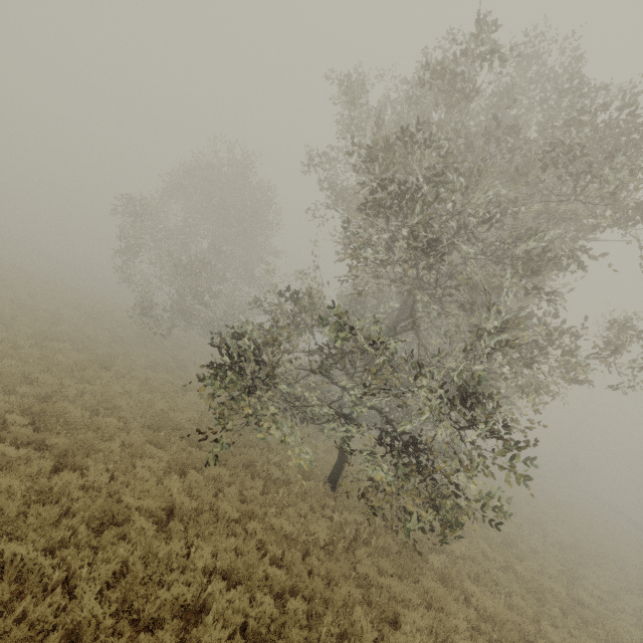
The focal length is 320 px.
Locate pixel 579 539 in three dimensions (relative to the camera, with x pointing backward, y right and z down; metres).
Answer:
(-19.64, 15.74, 13.29)

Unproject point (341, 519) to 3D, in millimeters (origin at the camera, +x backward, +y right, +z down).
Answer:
(-9594, 585, 5921)

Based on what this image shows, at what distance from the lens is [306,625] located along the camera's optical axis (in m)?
6.20

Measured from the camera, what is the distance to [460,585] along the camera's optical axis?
354 inches

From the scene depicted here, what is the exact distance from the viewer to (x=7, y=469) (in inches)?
257

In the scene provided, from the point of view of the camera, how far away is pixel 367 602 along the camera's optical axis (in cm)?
727

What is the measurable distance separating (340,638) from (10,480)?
6.86m

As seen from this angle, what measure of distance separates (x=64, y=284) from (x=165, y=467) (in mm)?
31836

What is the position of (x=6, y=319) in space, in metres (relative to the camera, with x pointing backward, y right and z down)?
(-14.44, -14.14, -0.07)

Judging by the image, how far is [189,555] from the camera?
6703 mm

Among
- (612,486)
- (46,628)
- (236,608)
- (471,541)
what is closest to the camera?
(46,628)

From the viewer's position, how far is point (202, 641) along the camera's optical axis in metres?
4.93

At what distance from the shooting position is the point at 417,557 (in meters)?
9.34

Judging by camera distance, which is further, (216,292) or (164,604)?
(216,292)

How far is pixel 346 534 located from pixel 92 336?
17.0 metres

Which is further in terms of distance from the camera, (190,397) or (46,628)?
(190,397)

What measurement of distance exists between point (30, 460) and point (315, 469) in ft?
28.4

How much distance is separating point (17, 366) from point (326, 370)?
11016 millimetres

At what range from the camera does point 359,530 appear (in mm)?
9188

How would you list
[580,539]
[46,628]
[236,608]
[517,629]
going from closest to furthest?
[46,628]
[236,608]
[517,629]
[580,539]

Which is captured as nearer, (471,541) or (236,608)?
(236,608)

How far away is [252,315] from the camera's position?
103ft
